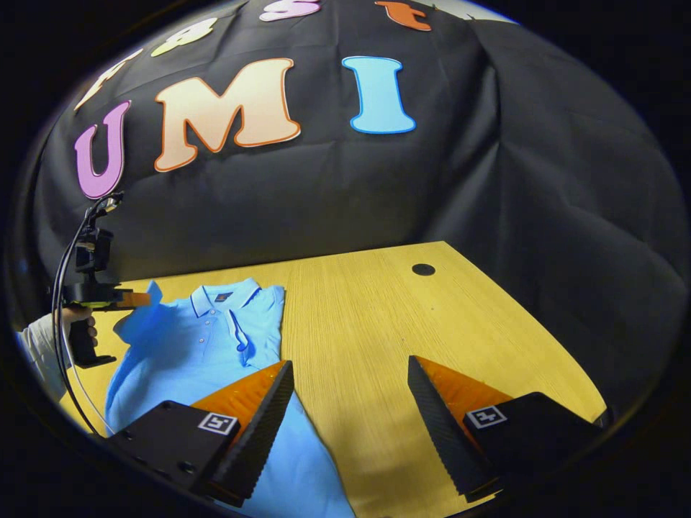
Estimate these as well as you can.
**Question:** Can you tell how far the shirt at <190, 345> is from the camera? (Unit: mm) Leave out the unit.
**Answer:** 316

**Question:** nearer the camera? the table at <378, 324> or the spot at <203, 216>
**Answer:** table at <378, 324>

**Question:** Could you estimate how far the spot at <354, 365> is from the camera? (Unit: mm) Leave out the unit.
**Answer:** 296

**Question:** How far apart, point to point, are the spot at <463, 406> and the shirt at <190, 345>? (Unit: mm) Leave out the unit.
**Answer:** 423

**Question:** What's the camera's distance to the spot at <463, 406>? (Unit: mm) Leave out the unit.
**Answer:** 73

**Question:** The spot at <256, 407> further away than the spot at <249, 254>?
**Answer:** No.

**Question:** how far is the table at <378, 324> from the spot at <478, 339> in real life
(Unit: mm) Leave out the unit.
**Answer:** 173

